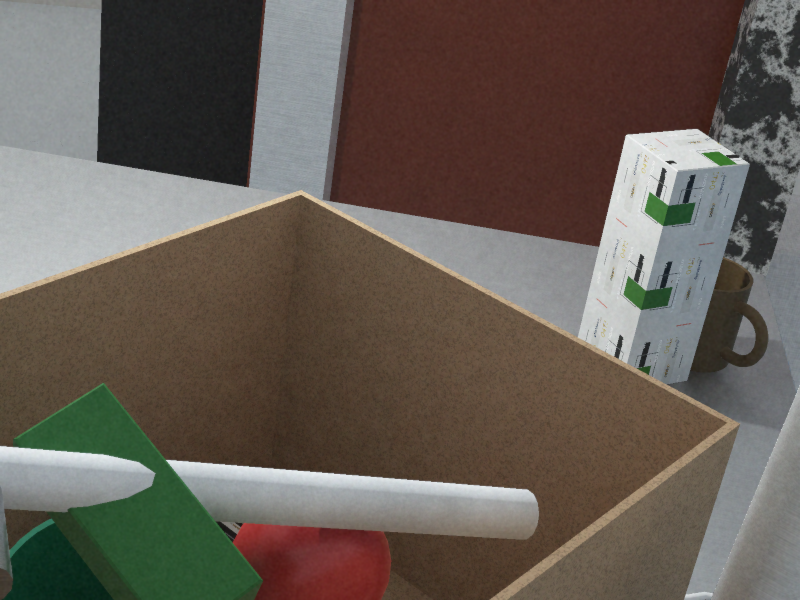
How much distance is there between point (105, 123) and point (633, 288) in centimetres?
162.2

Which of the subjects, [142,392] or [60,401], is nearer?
[60,401]

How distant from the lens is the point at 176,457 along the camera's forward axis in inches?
32.54

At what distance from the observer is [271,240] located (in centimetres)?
80.7

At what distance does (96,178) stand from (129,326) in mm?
570

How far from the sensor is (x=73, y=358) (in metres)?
0.721

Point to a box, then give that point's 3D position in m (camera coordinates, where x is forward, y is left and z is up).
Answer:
(662, 250), at (1.019, -0.196, 0.037)

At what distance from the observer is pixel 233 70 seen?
239.6cm

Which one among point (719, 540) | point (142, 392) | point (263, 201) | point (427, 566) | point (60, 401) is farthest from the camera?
point (263, 201)

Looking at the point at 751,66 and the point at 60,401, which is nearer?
the point at 60,401

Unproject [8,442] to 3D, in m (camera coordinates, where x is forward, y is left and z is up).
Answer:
(0.711, 0.204, -0.074)

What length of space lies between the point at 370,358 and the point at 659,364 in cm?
35.3

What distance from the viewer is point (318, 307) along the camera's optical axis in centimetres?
82.9

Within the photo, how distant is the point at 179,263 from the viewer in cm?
75.3

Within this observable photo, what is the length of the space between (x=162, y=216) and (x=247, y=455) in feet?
1.343

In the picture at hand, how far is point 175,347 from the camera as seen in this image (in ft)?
2.563

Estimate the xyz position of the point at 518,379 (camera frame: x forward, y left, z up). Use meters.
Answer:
(0.739, -0.064, -0.043)

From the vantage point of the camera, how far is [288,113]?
2060 millimetres
